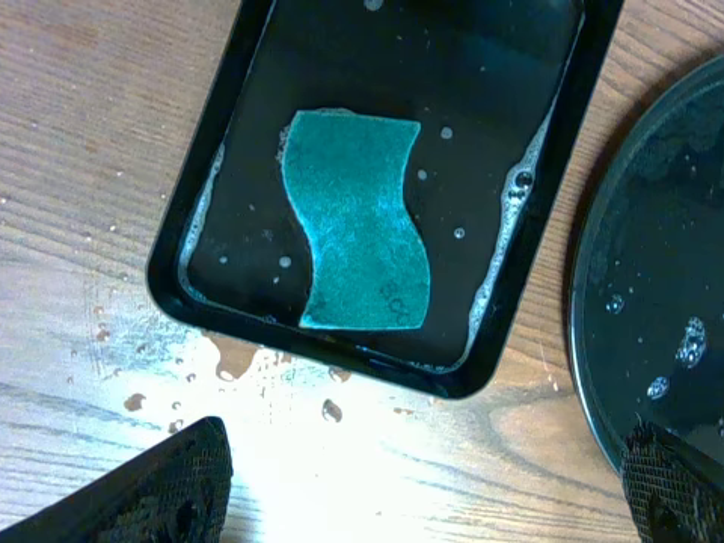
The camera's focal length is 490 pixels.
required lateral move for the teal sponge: left
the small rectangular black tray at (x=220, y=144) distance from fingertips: 9 inches
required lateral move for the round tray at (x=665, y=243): right
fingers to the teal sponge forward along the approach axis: 8 inches
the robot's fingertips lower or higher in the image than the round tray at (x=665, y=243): lower
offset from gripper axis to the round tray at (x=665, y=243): 6 inches right, then 2 inches down
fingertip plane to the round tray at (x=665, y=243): 9 inches
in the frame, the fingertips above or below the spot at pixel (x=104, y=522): above
